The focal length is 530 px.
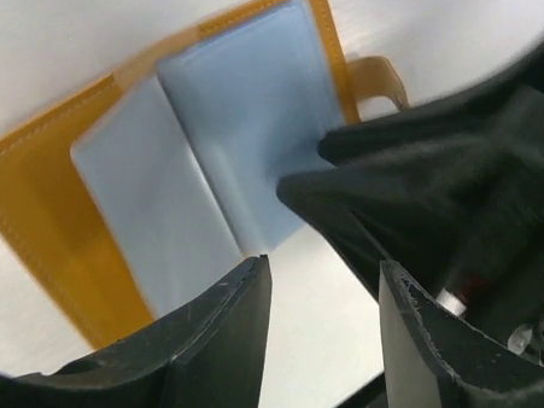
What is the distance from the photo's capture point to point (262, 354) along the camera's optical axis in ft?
0.430

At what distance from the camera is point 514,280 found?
14.8 cm

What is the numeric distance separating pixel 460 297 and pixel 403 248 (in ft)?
0.093

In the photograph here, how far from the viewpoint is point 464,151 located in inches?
5.82

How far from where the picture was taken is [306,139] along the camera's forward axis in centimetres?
24.5

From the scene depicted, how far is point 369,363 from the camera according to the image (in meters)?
0.329

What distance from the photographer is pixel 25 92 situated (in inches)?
7.54

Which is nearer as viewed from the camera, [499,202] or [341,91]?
[499,202]

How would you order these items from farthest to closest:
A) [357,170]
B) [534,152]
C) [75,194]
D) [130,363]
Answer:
1. [75,194]
2. [357,170]
3. [534,152]
4. [130,363]

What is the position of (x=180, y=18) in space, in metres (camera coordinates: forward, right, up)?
(0.206, -0.034, 0.071)

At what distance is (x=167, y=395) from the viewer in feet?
0.214

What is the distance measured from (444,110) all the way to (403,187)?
0.040 metres

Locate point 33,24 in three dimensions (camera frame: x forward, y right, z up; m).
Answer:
(0.186, -0.079, 0.060)

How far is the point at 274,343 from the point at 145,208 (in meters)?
0.128

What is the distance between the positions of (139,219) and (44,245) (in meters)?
0.051

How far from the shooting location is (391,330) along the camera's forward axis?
0.335ft

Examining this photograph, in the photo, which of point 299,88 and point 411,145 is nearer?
point 411,145
